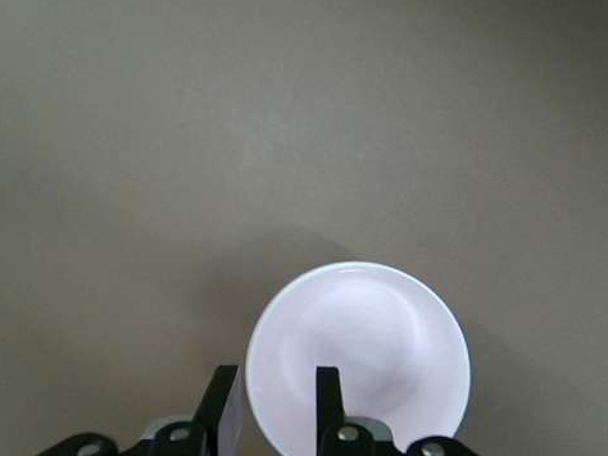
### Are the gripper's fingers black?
Yes, the gripper's fingers are black.

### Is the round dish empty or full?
Empty

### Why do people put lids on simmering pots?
A lid keeps heat and moisture in, so food cooks faster and dries out less.

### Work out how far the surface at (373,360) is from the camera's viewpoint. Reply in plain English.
Estimated at 308mm.

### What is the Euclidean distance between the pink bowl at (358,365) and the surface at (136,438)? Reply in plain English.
It comes to 153mm.

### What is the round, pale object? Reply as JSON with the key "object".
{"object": "bowl"}

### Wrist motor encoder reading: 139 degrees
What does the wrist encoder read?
The wrist encoder reads 139 degrees.

